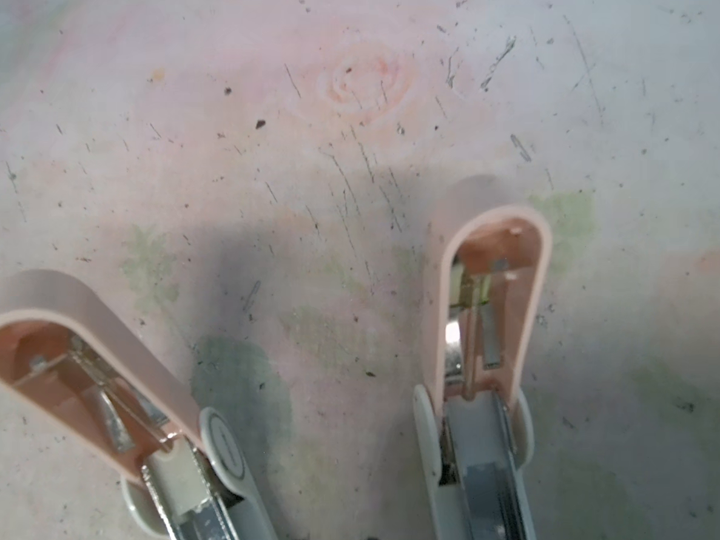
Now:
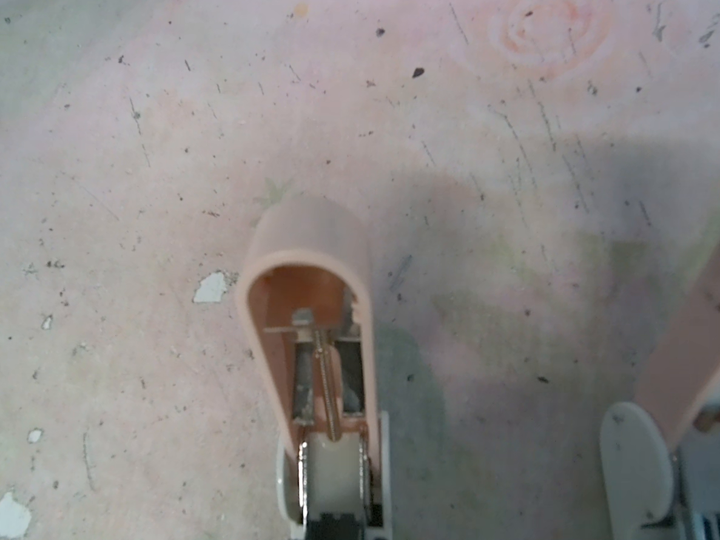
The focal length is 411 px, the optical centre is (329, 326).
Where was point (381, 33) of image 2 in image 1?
[228, 91]
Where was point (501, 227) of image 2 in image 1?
[332, 249]
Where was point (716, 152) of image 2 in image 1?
[496, 174]
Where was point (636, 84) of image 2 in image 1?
[434, 123]
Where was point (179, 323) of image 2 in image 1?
hidden
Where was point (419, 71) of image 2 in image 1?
[261, 123]
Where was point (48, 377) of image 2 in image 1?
out of view
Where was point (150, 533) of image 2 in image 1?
out of view
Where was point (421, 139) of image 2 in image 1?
[265, 180]
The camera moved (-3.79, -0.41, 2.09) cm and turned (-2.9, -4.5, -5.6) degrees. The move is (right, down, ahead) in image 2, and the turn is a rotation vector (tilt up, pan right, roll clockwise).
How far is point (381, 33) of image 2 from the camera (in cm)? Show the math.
In image 1: (228, 91)
Lens distortion: small, but non-square pixels can throw off triangulation
Depth by eye ≈ 14.9 cm
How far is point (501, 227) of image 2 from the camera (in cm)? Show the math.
In image 1: (332, 249)
Lens distortion: small
With the camera's turn undone = (332, 249) rotated by (2.9, 4.5, 5.6) degrees = (373, 229)
Shift in x = 373 - 501 = -128 px
Pixels from centre = 373 - 329 = 44 px
Depth = (focal length · move right - pixels from centre · move ahead) / shift = (411 · (-3.79) - 44 · 2.09) / (-128) = (-1557.69 - 91.96) / (-128) = -1649.65 / (-128) = 12.9 cm
